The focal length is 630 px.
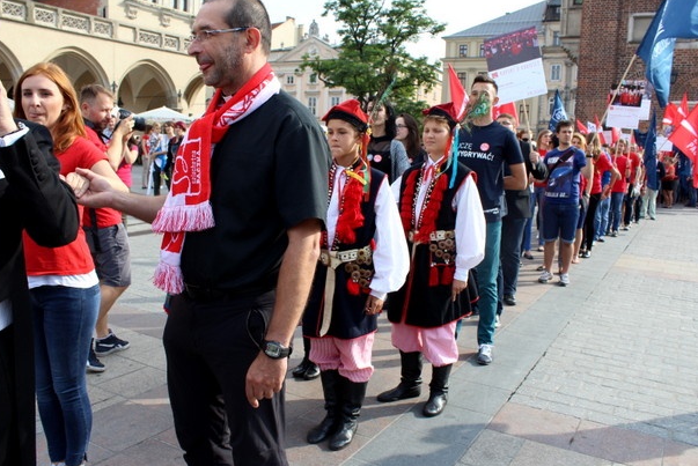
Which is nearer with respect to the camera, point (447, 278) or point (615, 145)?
point (447, 278)

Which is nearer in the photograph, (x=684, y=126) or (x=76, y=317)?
(x=76, y=317)

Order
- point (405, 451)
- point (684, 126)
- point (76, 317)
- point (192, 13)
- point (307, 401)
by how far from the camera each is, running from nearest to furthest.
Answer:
point (76, 317) < point (405, 451) < point (307, 401) < point (684, 126) < point (192, 13)

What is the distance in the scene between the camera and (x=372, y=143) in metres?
5.85

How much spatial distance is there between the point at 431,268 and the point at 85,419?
222 centimetres

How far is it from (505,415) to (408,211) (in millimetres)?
1458

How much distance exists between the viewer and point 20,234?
6.67 feet

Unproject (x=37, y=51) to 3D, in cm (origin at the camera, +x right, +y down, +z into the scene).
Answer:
(-1326, -774, 2684)

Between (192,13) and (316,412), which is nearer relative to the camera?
(316,412)

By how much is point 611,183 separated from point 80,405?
36.2 ft

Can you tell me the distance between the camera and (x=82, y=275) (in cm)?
298

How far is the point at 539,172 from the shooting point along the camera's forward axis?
690 centimetres

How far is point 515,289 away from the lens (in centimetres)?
715

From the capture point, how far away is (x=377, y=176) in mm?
3638

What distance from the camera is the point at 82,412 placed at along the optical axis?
2927mm

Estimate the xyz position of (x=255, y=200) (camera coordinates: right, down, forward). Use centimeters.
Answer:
(-31, -11, 209)

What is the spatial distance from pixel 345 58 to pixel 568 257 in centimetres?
3274

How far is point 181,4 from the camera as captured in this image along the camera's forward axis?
37579 mm

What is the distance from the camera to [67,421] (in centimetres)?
290

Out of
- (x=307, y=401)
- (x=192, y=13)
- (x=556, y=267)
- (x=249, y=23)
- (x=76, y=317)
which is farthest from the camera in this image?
(x=192, y=13)

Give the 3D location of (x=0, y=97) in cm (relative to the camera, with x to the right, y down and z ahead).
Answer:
(-102, -40, 185)

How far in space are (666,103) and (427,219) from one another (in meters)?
6.23

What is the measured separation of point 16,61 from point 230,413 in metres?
28.3
